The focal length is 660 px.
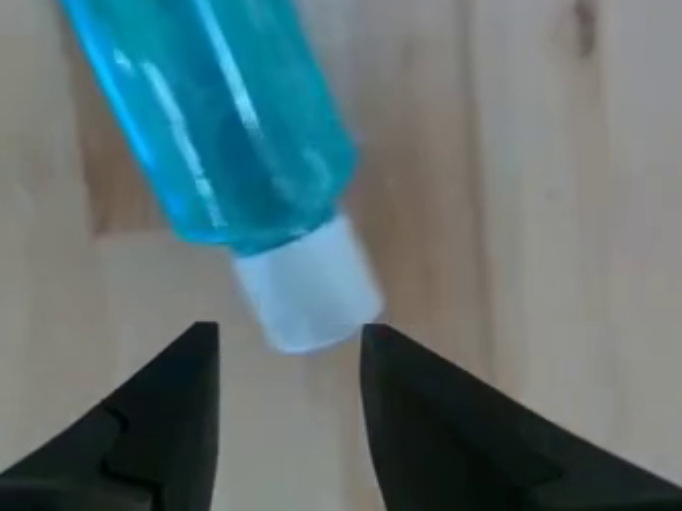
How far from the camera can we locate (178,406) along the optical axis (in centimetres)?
7.2

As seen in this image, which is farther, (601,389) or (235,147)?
(601,389)

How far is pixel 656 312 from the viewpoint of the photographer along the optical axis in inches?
6.13

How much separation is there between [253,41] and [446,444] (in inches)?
2.58

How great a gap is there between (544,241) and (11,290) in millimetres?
110

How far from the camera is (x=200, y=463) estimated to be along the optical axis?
0.263ft

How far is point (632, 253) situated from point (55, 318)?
12.1 cm

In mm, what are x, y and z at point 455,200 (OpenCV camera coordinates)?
(22, -11, 140)

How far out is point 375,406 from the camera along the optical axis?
0.098 metres

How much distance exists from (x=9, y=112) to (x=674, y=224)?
13.8cm

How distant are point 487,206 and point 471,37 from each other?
1.33 inches

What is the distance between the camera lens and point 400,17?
12.9 centimetres

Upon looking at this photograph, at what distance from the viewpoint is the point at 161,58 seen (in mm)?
98

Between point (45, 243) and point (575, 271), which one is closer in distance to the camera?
point (45, 243)

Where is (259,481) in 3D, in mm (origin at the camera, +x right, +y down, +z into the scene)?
(-18, 49, 143)

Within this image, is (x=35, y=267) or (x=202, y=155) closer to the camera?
(x=202, y=155)

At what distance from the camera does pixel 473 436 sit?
0.071m

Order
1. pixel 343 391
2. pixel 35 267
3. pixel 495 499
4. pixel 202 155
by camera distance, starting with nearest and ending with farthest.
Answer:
pixel 495 499, pixel 202 155, pixel 35 267, pixel 343 391

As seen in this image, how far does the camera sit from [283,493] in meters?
0.145

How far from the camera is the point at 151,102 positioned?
100mm

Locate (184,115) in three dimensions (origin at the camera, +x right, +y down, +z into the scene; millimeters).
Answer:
(-25, -22, 101)

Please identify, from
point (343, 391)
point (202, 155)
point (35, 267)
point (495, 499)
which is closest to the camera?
point (495, 499)

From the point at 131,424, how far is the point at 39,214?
0.228 ft
